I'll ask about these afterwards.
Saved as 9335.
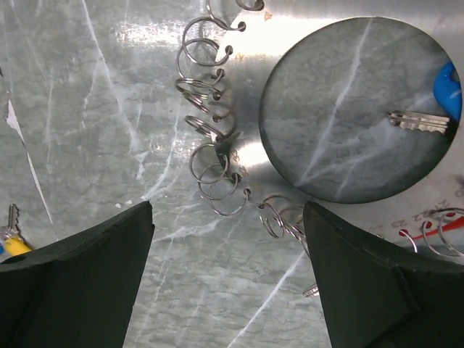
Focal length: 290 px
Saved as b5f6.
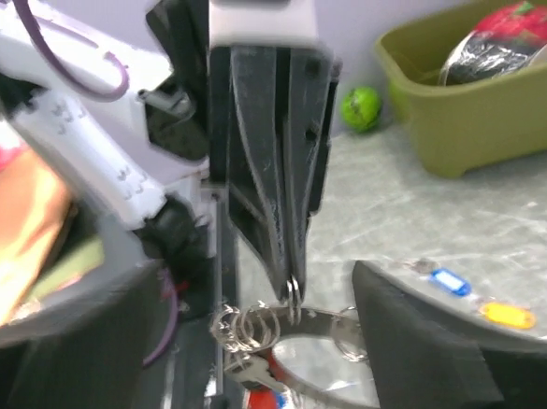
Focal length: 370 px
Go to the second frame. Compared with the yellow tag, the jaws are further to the left in the image.
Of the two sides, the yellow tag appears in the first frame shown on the left.
